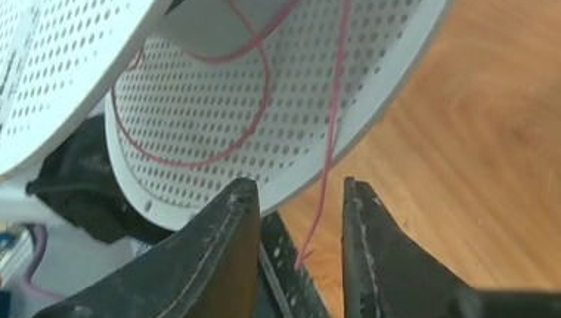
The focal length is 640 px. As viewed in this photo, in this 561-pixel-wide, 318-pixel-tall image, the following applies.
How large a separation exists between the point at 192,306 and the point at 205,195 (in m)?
0.112

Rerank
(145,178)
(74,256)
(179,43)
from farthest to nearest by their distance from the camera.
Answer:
(74,256)
(145,178)
(179,43)

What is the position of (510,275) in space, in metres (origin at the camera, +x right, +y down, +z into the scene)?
(0.126, 0.064, 0.344)

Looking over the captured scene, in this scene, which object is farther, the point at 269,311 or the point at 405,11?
the point at 269,311

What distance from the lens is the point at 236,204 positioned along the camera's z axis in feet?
0.412

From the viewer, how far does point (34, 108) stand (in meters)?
0.152

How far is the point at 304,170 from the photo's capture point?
0.163 metres

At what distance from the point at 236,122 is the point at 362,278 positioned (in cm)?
10.9

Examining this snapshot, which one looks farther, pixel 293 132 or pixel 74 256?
pixel 74 256

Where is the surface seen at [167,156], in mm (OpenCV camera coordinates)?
(-38, -1, 220)

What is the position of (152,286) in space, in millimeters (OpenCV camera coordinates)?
(-17, 17, 87)

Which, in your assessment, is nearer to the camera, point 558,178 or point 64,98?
point 64,98

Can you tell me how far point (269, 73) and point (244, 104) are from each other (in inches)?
0.53

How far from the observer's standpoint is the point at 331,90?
160 millimetres

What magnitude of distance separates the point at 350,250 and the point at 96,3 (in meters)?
0.083

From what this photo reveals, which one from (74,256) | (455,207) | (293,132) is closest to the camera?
(293,132)

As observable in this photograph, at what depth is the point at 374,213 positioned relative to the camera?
0.117 m

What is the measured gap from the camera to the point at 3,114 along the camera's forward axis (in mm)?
170

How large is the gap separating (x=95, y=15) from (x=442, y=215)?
299mm

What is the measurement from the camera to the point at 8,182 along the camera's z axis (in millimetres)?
502

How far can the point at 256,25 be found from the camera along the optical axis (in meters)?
0.185

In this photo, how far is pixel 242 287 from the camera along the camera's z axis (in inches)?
5.08

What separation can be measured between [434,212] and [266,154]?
0.813 feet
